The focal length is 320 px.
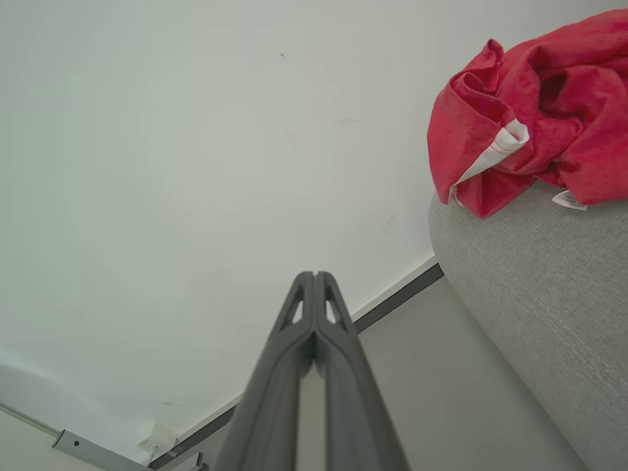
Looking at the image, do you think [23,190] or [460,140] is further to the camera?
[23,190]

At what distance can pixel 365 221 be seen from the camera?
28.17 inches

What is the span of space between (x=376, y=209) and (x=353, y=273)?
6.59 inches

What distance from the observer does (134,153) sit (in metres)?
0.62

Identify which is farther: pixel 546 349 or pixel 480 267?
pixel 480 267

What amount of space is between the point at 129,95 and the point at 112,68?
0.154ft

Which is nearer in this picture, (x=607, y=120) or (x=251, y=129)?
(x=607, y=120)

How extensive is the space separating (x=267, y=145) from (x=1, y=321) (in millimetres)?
817

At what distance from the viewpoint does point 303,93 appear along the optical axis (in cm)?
60.0

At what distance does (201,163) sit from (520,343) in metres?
0.60

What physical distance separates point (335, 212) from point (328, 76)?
0.26 metres

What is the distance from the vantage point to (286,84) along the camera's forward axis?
0.59 metres

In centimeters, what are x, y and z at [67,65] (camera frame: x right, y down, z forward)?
(-42.8, -29.5, 55.5)

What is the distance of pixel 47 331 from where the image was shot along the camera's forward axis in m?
0.79

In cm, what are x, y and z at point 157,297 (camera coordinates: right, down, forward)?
(-38.3, 15.2, 76.4)

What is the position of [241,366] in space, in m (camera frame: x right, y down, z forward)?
(-0.209, 0.371, 0.877)

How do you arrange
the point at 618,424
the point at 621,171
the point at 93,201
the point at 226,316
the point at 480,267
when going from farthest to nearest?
the point at 226,316 > the point at 93,201 > the point at 480,267 > the point at 621,171 > the point at 618,424

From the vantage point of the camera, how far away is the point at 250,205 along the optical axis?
2.239 feet

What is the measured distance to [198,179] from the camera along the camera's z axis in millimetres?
654

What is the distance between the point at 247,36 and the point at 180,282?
0.53 meters

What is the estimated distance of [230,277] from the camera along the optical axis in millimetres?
753

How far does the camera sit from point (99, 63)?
0.56m

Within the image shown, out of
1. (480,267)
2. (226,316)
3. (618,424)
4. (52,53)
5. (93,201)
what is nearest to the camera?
(618,424)
